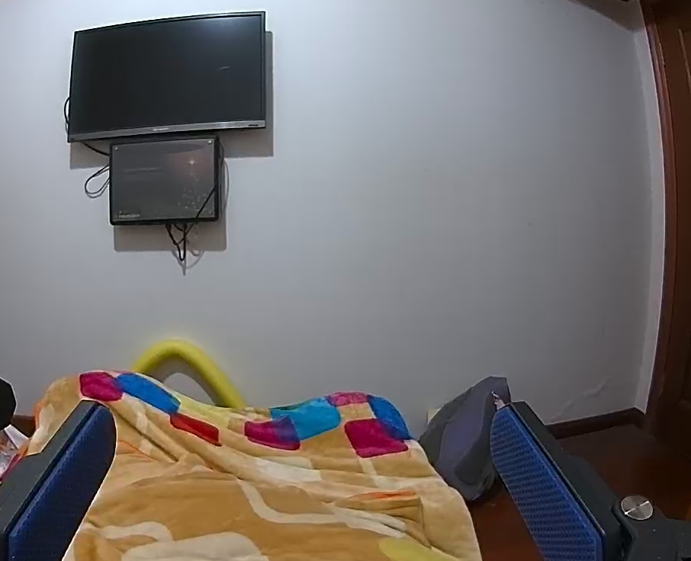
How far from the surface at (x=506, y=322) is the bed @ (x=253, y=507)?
About 1.46 m apart.
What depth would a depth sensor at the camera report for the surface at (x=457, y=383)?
I'd say 1.79 m.
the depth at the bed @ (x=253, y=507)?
It's roughly 0.56 m from the lens.
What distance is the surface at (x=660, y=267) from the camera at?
Estimated at 1.82 m.
